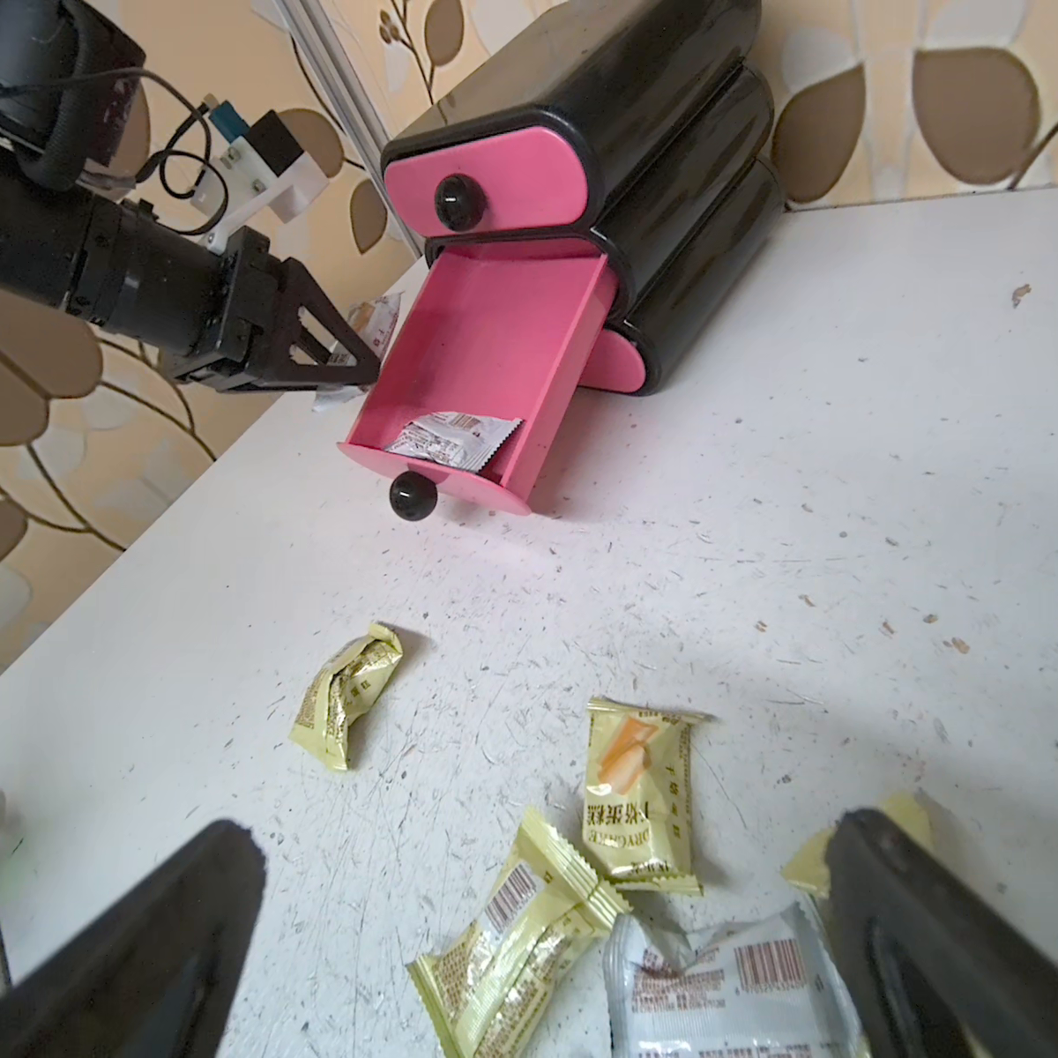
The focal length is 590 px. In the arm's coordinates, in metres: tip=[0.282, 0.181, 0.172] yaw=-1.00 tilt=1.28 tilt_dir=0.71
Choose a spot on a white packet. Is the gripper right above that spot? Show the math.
White packet: at (739, 989)
Where the gripper would land: (714, 1009)
Error right in the picture ≈ 0.009 m
Error up in the picture ≈ 0.004 m
Picture right, in the arm's axes = (cos(yaw), sin(yaw)) = (cos(-1.00), sin(-1.00)) = (0.540, -0.841)
Picture up, in the arm's axes = (-sin(yaw), cos(yaw)) = (0.841, 0.540)
Move = error right × picture right + error up × picture up = 0.009 × (0.540, -0.841) + 0.004 × (0.841, 0.540) = (0.008, -0.005) m
New position = tip + move = (0.282, 0.181) + (0.008, -0.005) = (0.290, 0.176) m
Length of the move = √(0.008² + (-0.005)²) = 0.009 m
Lined up (within 0.02 m)? 0.009 < 0.02, so yes
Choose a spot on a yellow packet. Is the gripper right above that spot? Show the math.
Yellow packet: at (351, 681)
Where the gripper would land: (714, 1009)
Error right in the picture ≈ -0.174 m
Error up in the picture ≈ 0.145 m
Picture right, in the arm's axes = (cos(yaw), sin(yaw)) = (cos(-1.00), sin(-1.00)) = (0.540, -0.841)
Picture up, in the arm's axes = (-sin(yaw), cos(yaw)) = (0.841, 0.540)
Move = error right × picture right + error up × picture up = -0.174 × (0.540, -0.841) + 0.145 × (0.841, 0.540) = (0.028, 0.225) m
New position = tip + move = (0.282, 0.181) + (0.028, 0.225) = (0.310, 0.406) m
Length of the move = √(0.028² + 0.225²) = 0.227 m
Lined up (within 0.02 m)? 0.227 ≥ 0.02, so no
